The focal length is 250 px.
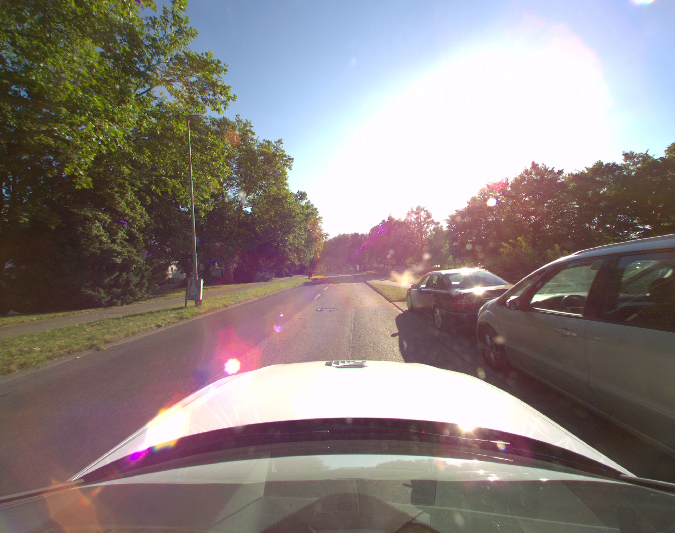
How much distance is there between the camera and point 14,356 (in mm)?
4749

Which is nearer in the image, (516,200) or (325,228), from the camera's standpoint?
(516,200)

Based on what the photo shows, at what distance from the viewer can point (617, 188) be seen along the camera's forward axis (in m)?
23.6

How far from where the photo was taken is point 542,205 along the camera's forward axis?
2467 centimetres

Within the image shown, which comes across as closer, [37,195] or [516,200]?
[37,195]

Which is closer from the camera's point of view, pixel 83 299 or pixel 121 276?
pixel 83 299

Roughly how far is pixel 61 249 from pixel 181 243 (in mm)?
6786

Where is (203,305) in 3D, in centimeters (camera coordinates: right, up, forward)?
(-638, -184, 1159)

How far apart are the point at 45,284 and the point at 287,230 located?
21.1m

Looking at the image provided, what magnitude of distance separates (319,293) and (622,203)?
1123 inches

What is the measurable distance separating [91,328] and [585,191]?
120 ft

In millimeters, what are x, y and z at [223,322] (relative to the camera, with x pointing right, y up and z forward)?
(-3890, -1842, 8268)

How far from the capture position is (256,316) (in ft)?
28.2

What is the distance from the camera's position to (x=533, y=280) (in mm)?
2920

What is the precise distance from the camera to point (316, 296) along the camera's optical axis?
1481 centimetres

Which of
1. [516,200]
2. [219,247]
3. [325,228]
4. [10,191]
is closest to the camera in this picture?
[10,191]

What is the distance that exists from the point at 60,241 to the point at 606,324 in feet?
70.0

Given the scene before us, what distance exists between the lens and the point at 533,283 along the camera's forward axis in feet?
9.60

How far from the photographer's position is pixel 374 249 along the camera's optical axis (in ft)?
199

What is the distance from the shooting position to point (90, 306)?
12.3 meters

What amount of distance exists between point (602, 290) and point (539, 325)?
0.73m

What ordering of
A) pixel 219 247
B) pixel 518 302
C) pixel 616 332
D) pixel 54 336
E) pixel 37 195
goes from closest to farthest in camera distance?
pixel 616 332 → pixel 518 302 → pixel 54 336 → pixel 37 195 → pixel 219 247

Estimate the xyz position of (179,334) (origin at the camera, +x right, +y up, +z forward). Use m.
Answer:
(-4.32, -1.83, 6.72)
